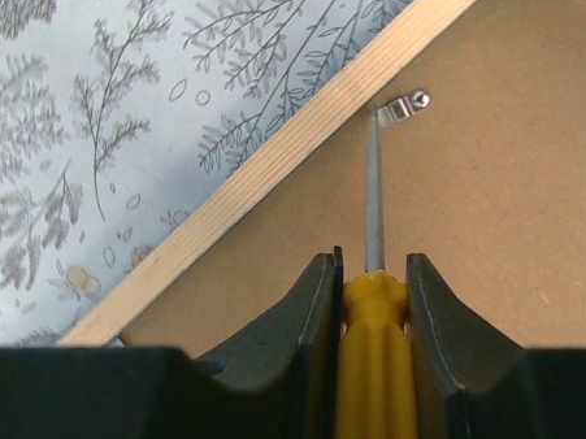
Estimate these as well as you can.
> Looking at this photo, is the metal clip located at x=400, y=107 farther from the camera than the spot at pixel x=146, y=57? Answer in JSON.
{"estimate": false}
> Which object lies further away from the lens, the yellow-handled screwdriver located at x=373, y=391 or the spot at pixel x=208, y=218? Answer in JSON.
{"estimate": "spot at pixel x=208, y=218"}
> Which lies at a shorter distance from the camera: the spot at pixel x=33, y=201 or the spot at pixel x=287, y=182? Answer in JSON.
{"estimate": "spot at pixel x=287, y=182"}
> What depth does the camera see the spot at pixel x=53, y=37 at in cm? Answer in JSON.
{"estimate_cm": 25.3}
